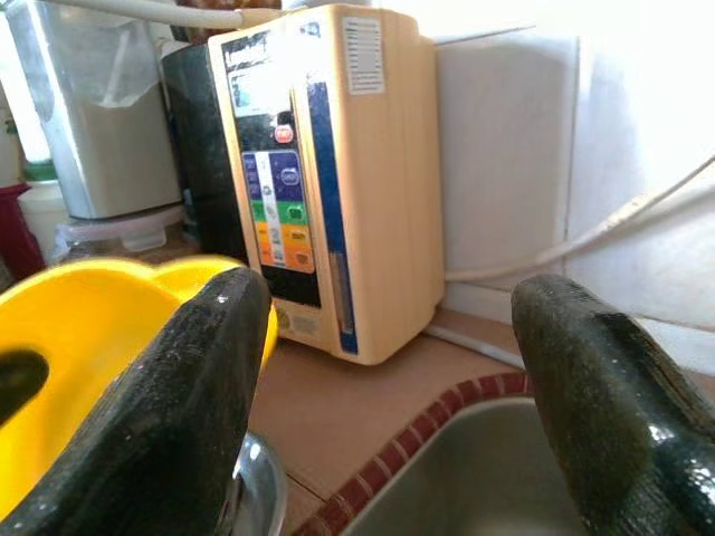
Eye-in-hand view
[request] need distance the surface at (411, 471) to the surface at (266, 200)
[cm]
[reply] 24.0 centimeters.
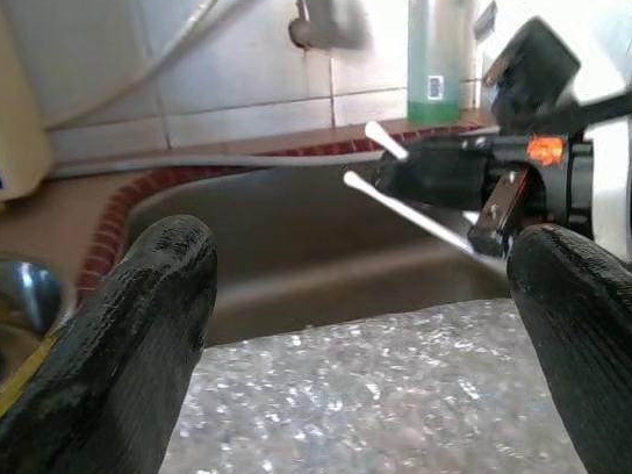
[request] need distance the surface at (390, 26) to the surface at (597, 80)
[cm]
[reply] 43.3 centimeters.
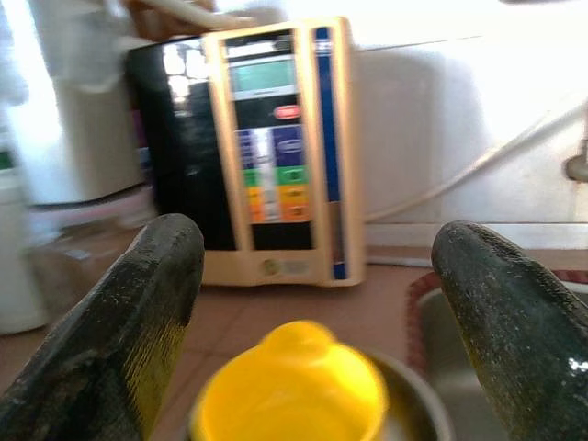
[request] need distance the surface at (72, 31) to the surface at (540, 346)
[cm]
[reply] 42.0 centimeters.
